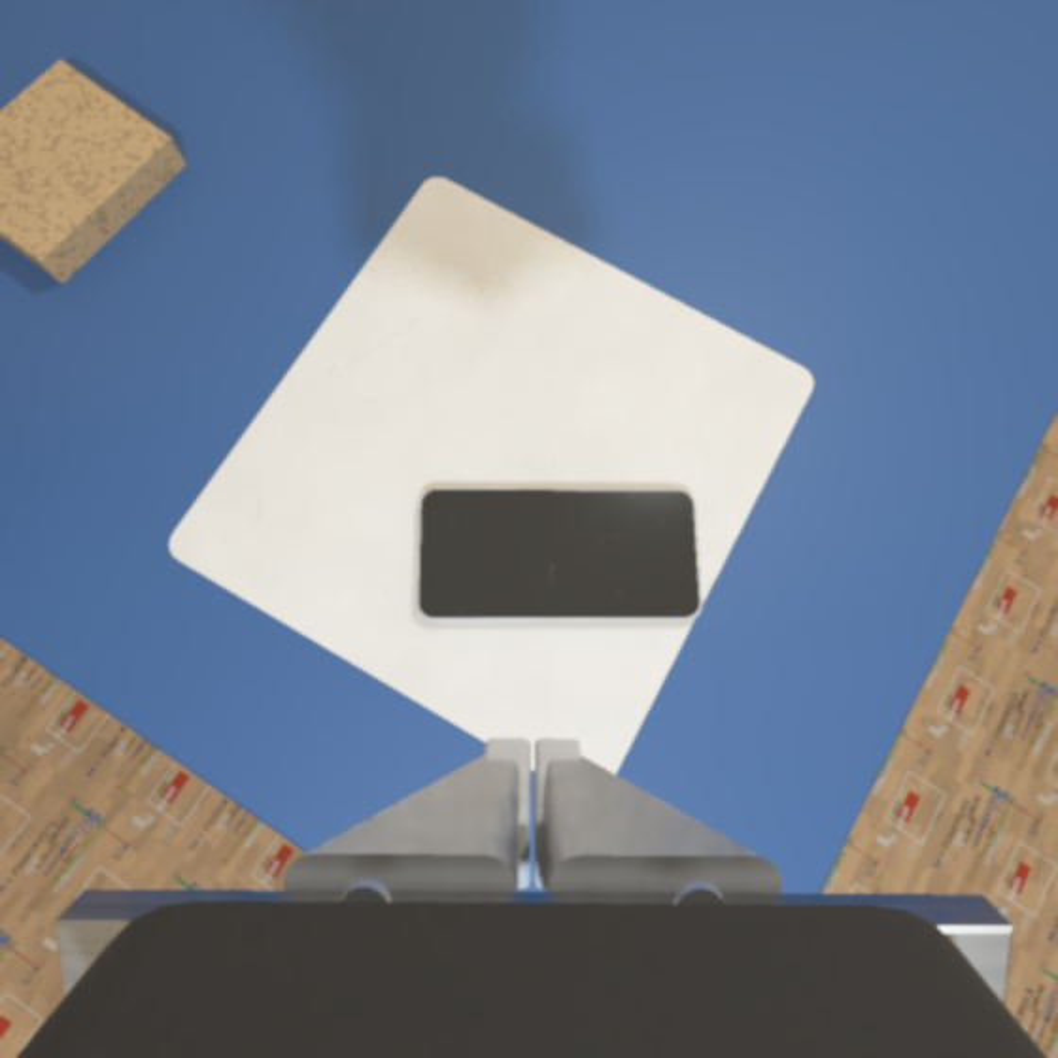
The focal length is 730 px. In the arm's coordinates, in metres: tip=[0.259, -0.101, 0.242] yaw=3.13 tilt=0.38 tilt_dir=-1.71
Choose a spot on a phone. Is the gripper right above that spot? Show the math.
Phone: at (558, 556)
Spot straight below the gripper: (506, 723)
Error right in the picture ≈ 0.027 m
Error up in the picture ≈ 0.090 m
Picture right, in the arm's axes = (cos(yaw), sin(yaw)) = (cos(3.13), sin(3.13)) = (-1.000, 0.012)
Picture up, in the arm's axes = (-sin(yaw), cos(yaw)) = (-0.012, -1.000)
Move = error right × picture right + error up × picture up = 0.027 × (-1.000, 0.012) + 0.090 × (-0.012, -1.000) = (-0.028, -0.090) m
Goal = tip + move = (0.259, -0.101) + (-0.028, -0.090) = (0.231, -0.191) m
Length of the move = √((-0.028)² + (-0.090)²) = 0.094 m
Lined up (within 0.02 m)? 0.094 ≥ 0.02, so no
